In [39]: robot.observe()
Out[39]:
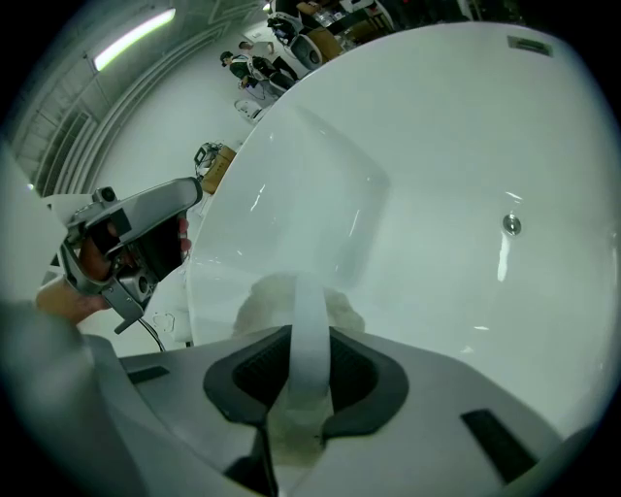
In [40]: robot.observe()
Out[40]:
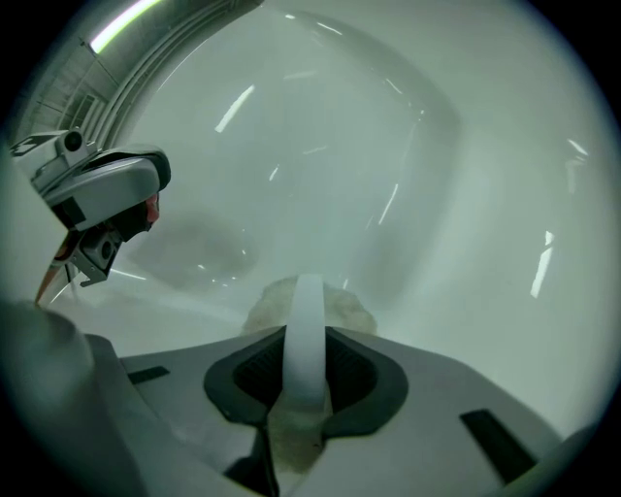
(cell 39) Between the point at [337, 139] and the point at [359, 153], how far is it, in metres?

0.095 metres

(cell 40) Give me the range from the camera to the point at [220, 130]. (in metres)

0.158 metres

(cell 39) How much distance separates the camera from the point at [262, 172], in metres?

0.398 metres

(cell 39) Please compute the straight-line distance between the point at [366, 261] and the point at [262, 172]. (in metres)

0.439 metres

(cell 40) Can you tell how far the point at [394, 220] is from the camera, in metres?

0.207 metres

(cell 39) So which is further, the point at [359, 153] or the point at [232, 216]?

the point at [359, 153]

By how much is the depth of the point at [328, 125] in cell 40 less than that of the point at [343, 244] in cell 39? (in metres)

0.329 metres

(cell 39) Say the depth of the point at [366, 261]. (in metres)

0.481 metres

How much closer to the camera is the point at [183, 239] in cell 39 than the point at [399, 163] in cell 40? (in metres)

0.067 metres

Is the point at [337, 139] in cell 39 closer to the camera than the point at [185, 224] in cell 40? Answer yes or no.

no

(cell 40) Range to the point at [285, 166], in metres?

0.189 metres

